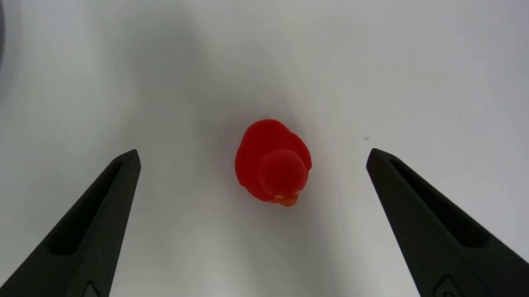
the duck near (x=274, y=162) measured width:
4.5 centimetres.
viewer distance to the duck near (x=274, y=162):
16.9 centimetres.
